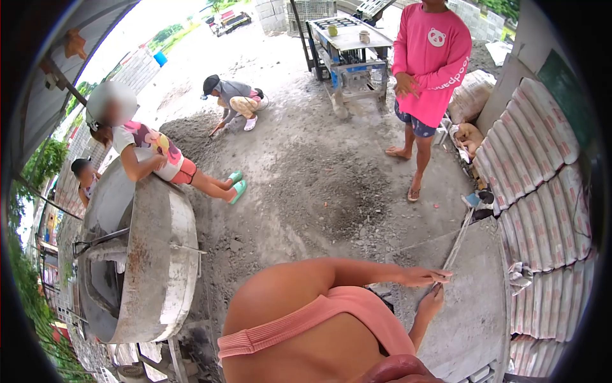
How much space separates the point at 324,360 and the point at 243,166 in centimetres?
190.4

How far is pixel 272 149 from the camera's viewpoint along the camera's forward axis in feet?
6.123

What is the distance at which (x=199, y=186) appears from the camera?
1.296 metres

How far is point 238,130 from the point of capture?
83.35 inches

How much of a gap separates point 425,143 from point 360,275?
3.259 ft

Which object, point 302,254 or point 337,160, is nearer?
point 302,254

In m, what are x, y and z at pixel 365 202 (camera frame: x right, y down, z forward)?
(0.462, 0.001, 1.448)

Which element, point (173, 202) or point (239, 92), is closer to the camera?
point (173, 202)

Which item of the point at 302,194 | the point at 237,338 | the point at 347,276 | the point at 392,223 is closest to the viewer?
the point at 237,338

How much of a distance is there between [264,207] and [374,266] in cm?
129.5

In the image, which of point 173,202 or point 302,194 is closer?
point 173,202

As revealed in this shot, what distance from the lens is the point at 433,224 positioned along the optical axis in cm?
129.5

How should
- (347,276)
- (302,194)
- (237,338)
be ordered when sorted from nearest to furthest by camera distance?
1. (237,338)
2. (347,276)
3. (302,194)

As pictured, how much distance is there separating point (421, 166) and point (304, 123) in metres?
1.221

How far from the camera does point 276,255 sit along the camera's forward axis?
4.717 ft

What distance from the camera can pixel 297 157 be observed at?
175.5 cm

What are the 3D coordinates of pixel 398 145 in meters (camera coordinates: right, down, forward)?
(0.834, -0.510, 1.563)

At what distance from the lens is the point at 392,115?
1.675 m

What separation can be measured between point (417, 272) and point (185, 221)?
117.2 centimetres

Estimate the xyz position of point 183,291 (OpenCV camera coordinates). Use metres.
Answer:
(-0.672, 0.490, 0.848)

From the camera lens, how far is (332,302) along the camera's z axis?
245 millimetres

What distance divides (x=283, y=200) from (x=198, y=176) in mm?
700

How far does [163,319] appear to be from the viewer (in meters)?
0.706
